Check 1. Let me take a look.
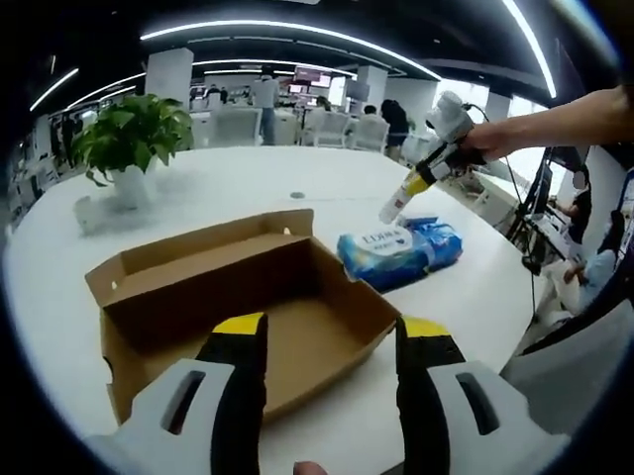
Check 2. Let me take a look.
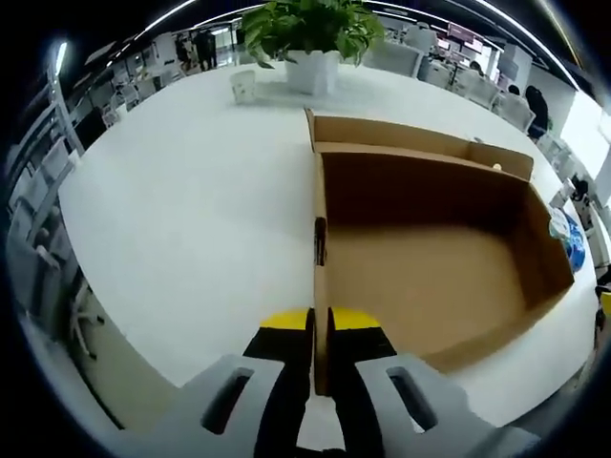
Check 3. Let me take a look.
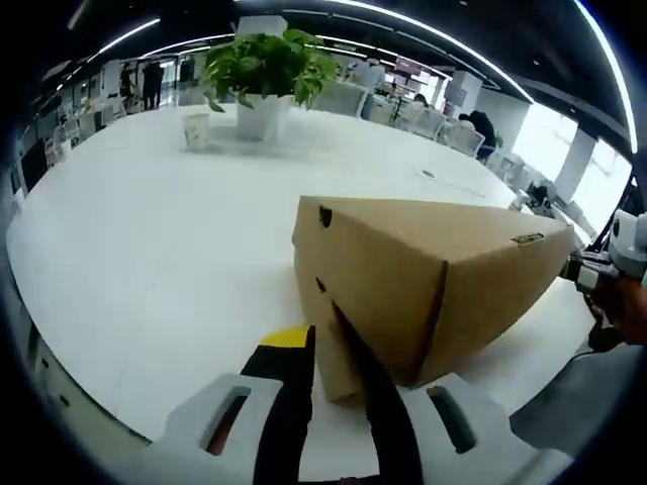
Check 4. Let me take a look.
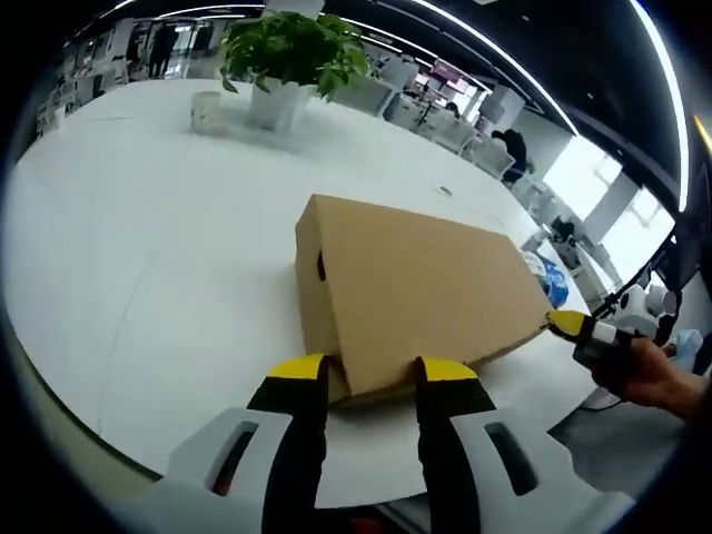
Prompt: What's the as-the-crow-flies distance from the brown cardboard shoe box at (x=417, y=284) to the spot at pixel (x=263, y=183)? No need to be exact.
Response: 0.28m

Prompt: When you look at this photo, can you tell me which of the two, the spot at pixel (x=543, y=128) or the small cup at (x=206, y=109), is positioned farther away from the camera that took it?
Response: the spot at pixel (x=543, y=128)

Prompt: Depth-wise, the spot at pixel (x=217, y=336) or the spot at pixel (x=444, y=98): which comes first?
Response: the spot at pixel (x=217, y=336)

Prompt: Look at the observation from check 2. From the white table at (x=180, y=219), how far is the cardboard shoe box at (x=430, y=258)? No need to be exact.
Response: 0.29m

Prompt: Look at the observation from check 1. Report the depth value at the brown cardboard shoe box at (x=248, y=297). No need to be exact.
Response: 0.25m

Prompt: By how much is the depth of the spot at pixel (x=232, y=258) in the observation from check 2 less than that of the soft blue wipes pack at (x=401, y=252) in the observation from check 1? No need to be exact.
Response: 0.13m

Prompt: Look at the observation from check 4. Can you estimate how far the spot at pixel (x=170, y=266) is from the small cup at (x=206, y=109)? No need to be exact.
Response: 0.37m

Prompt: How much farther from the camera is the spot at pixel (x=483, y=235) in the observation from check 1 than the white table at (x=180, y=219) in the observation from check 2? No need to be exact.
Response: 0.36m

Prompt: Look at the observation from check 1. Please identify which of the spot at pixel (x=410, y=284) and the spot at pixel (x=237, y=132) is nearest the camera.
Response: the spot at pixel (x=410, y=284)

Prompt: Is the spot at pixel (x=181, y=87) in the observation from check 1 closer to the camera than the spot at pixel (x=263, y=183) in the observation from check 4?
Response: no

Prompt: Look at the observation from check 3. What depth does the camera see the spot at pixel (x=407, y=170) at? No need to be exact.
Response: 0.54m

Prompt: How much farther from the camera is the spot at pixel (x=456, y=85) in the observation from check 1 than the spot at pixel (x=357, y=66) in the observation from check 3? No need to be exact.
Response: 1.76m

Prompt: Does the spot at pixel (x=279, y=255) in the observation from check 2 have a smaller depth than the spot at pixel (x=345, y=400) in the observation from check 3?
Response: no

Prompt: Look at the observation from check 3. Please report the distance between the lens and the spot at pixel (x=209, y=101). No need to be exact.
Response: 0.42m

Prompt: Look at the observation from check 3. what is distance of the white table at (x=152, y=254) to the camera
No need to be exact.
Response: 0.20m

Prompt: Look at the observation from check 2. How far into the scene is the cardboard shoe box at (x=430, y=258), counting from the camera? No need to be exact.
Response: 0.18m

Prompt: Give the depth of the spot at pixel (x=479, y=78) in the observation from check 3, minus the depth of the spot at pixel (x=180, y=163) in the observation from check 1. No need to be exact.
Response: 3.41m

